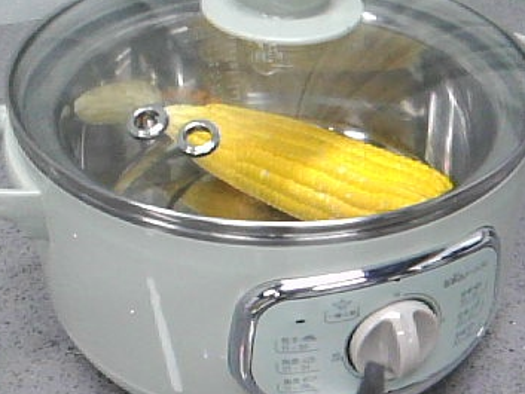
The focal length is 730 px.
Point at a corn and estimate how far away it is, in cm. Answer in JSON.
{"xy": [316, 174], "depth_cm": 36.3}
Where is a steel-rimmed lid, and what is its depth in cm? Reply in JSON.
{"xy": [150, 72], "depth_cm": 40.3}
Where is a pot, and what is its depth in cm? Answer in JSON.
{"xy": [216, 317], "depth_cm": 27.9}
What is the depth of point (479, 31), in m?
0.378
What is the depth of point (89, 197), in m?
0.269
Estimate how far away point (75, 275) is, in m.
0.304
